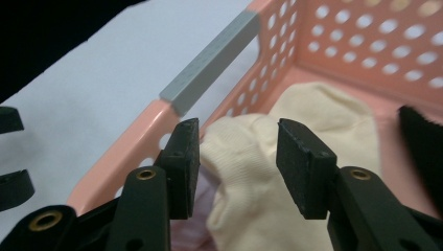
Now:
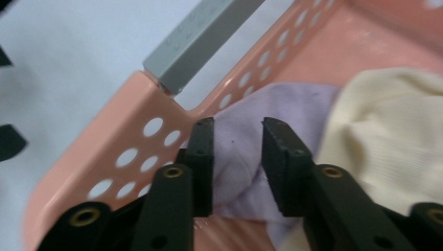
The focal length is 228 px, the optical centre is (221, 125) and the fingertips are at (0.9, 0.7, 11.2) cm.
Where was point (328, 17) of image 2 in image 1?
[283, 74]
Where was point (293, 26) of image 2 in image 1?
[259, 76]
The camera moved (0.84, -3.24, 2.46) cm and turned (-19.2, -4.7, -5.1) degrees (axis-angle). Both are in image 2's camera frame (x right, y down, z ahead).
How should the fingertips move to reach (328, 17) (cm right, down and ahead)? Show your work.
Match in image 1: (283, 74)
Lens distortion: small, but the parallax is too slight for a reliable depth
Estimated depth ≈ 14.6 cm
Right of the camera ≈ 7.0 cm
Down from the camera ≈ -7.0 cm
From the fingertips = (right, down, depth) - fingertips = (7.0, -7.0, 14.6) - (0.9, 0.7, 11.2) = (6.1, -7.7, 3.4) cm
Between the fingers? no
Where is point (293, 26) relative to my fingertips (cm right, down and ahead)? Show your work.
Match in image 1: (259, 76)
Lens distortion: small
Without the rotation = (259, 76) rotated by (19.2, 4.7, 5.1) degrees = (294, -10)
Disparity in y = -10 - 26 = -36 px
Pixels from centre = -10 - 125 = -135 px
Depth = (focal length · move down - pixels from centre · move ahead) / disparity = (228 · (-3.24) - (-135) · 2.46) / (-36) = (-738.72 - (-332.1)) / (-36) = -406.62 / (-36) = 11.3 cm
Right of the camera = (x - centre x) · depth / focal length = (293 - 221) · 11.3 / 228 = 3.6 cm
Down from the camera = (y - centre y) · depth / focal length = (26 - 125) · 11.3 / 228 = -4.9 cm
From the fingertips = (right, down, depth) - fingertips = (3.6, -4.9, 11.3) - (0.9, 0.7, 11.2) = (2.7, -5.6, 0.1) cm
Between the fingers? no
